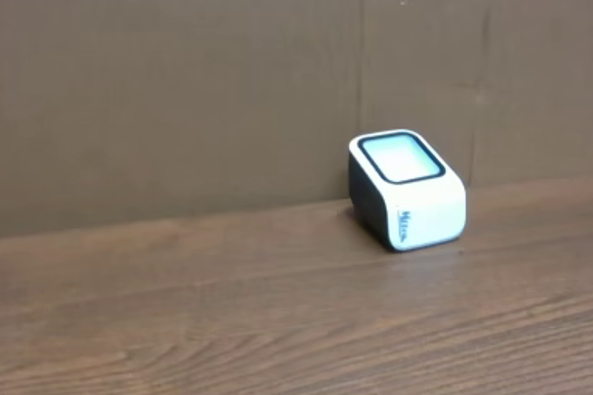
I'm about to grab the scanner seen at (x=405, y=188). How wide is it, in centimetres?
roughly 11.2 centimetres

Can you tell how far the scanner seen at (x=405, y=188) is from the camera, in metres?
roughly 0.489 metres

